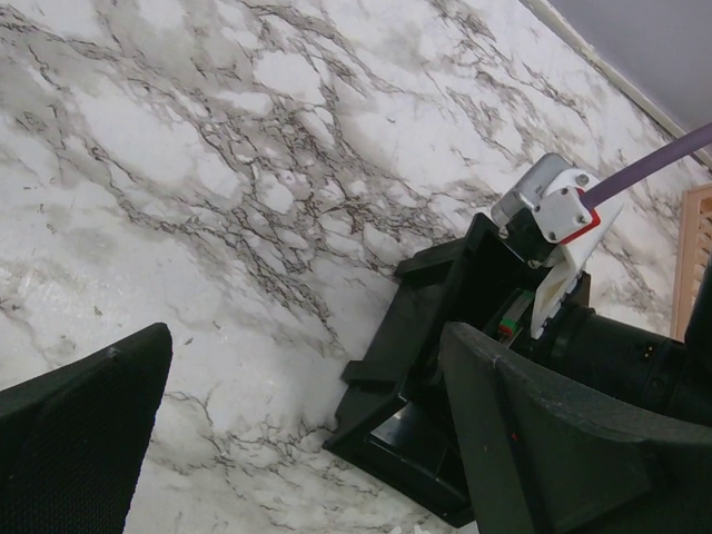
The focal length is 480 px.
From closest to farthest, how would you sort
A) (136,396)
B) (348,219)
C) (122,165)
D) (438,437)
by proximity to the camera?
1. (136,396)
2. (122,165)
3. (438,437)
4. (348,219)

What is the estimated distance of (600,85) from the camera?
57.8 cm

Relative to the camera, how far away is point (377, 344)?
1.142ft

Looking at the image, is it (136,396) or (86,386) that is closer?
(86,386)

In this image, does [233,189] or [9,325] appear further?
[233,189]

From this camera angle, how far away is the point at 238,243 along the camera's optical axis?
12.66 inches

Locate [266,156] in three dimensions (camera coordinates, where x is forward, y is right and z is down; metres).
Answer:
(0.343, -0.064, -0.079)

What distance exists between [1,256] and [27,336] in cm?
4.6

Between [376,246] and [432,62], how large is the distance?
0.19 metres

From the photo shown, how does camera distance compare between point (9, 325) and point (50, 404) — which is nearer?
point (50, 404)

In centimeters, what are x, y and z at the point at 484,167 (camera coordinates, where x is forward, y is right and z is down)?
(45.5, 11.8, -9.2)

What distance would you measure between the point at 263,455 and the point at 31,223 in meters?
0.20

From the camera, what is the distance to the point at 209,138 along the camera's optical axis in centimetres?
32.4

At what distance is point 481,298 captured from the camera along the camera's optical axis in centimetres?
32.8

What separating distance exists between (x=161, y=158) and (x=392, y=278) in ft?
0.62

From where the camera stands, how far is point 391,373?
293 millimetres

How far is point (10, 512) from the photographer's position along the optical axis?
0.07 meters

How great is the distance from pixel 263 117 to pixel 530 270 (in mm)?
214

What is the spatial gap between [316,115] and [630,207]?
397 mm

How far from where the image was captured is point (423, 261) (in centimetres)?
35.0

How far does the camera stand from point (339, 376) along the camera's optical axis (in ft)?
1.12

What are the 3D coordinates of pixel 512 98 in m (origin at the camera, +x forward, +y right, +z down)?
(0.493, 0.156, -0.169)

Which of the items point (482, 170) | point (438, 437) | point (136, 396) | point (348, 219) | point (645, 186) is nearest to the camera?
point (136, 396)
